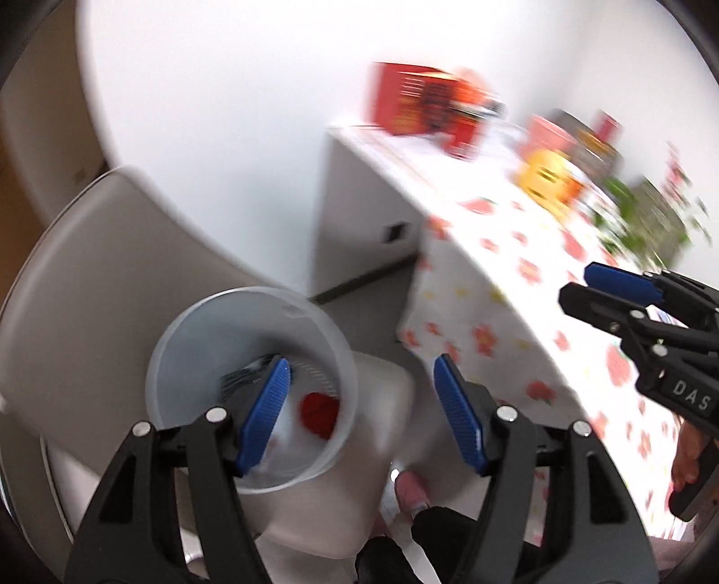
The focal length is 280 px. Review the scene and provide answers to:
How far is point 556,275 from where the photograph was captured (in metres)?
0.359

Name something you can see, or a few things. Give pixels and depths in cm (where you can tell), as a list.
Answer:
- flowered cloth (503, 310): 33.2 cm
- grey chair (99, 279)

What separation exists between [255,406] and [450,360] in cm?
7.7

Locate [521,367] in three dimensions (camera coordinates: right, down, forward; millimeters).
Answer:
(224, 106, 330)

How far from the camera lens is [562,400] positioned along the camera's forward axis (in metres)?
0.270

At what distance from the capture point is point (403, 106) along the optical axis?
0.479 meters

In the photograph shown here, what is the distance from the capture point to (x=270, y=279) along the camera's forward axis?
0.878m

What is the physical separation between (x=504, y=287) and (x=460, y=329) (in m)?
0.121

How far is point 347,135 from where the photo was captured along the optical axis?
52.8 centimetres

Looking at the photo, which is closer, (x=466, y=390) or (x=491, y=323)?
(x=466, y=390)

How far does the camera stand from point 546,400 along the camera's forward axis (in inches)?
11.71

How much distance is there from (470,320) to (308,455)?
0.363m

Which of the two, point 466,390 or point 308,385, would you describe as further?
point 308,385

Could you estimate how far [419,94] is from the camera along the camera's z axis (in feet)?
1.514

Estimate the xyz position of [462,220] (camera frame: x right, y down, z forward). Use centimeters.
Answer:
(15.7, -11.0, 39.8)

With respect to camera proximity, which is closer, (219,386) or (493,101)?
(219,386)

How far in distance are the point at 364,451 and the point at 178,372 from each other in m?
0.356

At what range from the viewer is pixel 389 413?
50.9 centimetres
